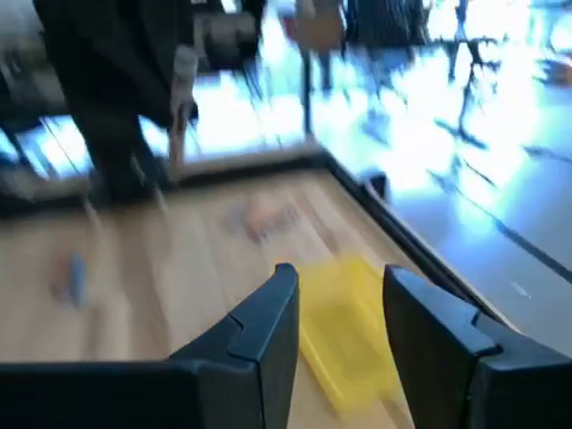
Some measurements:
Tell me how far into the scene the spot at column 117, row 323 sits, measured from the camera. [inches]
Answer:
17.4 inches
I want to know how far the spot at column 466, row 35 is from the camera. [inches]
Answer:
101.0 inches
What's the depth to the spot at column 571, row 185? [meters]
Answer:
2.451 meters
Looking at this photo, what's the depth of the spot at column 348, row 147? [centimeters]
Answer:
299.1 centimeters
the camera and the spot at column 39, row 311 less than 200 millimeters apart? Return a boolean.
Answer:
false
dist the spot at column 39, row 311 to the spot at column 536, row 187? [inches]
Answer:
109.4 inches
